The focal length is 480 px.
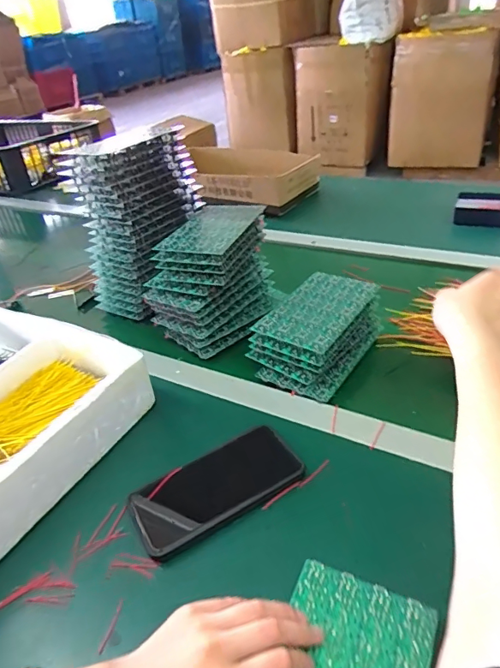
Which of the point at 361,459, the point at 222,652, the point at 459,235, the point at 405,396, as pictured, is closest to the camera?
the point at 222,652

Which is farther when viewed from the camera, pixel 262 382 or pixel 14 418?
pixel 262 382

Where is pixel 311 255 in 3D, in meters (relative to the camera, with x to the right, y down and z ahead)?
(0.122, -0.157, 0.949)

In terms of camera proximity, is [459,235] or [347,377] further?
[459,235]

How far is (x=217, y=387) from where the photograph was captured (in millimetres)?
617

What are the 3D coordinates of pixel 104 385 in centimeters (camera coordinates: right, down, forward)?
(-15.6, 5.5, 51.5)

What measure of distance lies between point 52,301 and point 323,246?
1.776 feet

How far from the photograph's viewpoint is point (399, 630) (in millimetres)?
352

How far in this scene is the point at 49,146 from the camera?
60.40 inches

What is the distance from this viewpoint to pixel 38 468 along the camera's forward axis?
1.494 ft

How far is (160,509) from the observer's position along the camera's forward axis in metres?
0.46

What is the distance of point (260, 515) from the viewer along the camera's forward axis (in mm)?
462

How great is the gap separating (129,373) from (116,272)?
28.1cm

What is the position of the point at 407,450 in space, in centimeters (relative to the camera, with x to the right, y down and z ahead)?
(16.4, 12.1, 50.2)

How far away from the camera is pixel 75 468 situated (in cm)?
50.2

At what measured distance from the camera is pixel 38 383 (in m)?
0.59

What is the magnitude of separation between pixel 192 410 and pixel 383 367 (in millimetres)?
252

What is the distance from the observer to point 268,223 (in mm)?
1080

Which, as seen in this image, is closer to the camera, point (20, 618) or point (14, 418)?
point (20, 618)

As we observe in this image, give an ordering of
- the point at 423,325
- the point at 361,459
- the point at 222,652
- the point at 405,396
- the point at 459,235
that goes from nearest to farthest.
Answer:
the point at 222,652 → the point at 361,459 → the point at 405,396 → the point at 423,325 → the point at 459,235

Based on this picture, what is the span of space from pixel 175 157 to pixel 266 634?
66.8cm

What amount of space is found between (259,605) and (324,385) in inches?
11.21

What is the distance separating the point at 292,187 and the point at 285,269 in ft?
0.89
